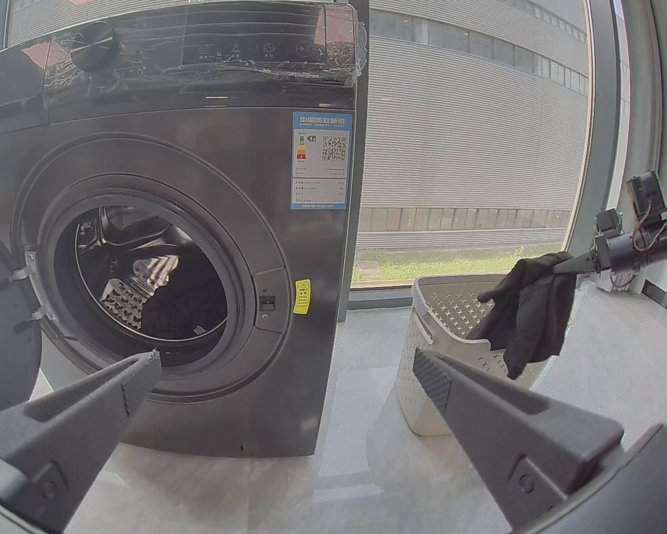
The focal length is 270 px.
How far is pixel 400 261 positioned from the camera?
1.173m

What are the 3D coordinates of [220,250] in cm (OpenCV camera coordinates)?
(-14.1, -1.8, 32.2)

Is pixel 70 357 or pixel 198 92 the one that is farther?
pixel 70 357

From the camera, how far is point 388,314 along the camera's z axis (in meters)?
1.169

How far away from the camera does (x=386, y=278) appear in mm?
1194

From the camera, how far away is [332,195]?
1.026 ft

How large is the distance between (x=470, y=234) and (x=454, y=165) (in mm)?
343

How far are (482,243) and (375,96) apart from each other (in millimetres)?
839

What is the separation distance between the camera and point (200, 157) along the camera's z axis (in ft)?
0.846

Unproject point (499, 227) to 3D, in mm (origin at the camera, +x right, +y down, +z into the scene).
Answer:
(805, -161, 1227)

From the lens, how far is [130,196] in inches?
10.30

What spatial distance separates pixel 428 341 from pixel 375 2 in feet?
3.324

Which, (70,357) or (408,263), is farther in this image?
(408,263)

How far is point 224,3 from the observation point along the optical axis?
0.612ft

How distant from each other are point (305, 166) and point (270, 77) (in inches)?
4.11

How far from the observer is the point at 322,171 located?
296 mm

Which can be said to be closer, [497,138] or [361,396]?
[361,396]

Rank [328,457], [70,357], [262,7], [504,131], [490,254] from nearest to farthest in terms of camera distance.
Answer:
[262,7], [70,357], [328,457], [504,131], [490,254]

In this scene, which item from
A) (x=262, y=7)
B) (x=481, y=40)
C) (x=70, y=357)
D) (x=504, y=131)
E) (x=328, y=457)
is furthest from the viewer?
(x=504, y=131)

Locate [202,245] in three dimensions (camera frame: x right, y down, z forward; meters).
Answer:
(-0.161, -0.023, 0.309)

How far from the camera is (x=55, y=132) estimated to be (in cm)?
19.4

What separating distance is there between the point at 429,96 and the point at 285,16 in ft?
2.760

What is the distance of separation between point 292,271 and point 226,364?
203 millimetres
